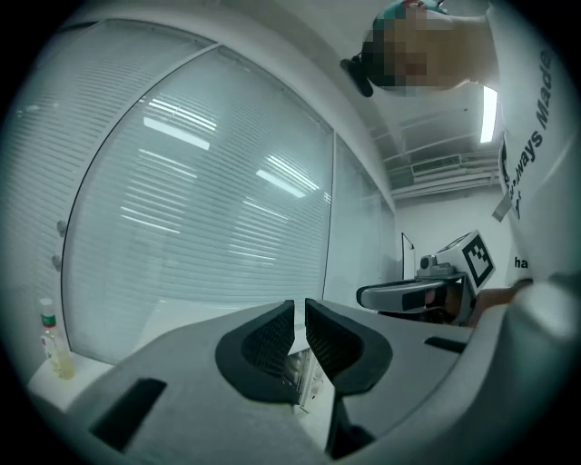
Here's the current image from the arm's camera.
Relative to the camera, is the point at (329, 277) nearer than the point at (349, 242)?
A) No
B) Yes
B
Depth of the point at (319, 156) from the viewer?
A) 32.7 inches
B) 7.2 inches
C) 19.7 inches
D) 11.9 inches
A
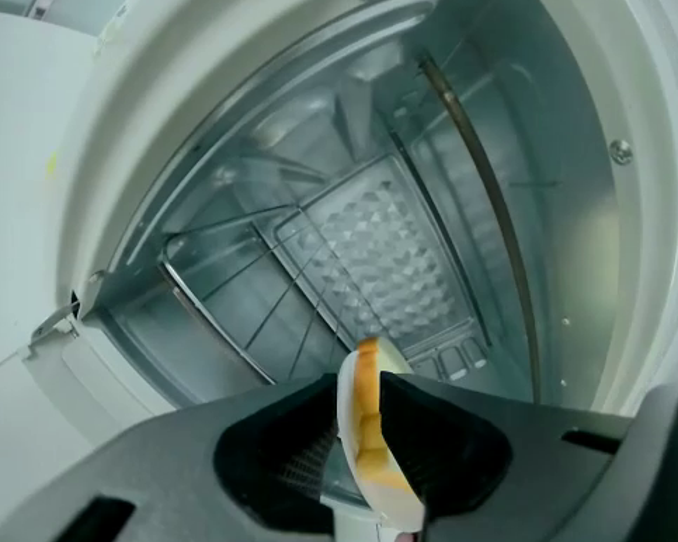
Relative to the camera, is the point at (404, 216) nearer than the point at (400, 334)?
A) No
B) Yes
B
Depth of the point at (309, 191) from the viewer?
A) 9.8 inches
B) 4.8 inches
A
